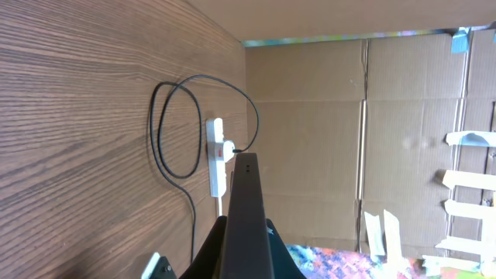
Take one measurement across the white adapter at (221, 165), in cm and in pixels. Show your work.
True size ≈ 20.7 cm
Endpoints: (219, 118), (223, 194)
Size in the image = √((223 - 219)² + (194 - 118)²) = 76 px
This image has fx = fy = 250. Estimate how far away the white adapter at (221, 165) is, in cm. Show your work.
Depth = focal length · true size / size in the image = 250 · 20.7 / 76 = 68.1 cm
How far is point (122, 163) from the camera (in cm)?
35.6
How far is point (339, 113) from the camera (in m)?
0.923
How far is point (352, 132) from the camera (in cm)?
92.3
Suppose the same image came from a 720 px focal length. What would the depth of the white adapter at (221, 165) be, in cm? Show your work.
Depth = focal length · true size / size in the image = 720 · 20.7 / 76 = 196.1 cm
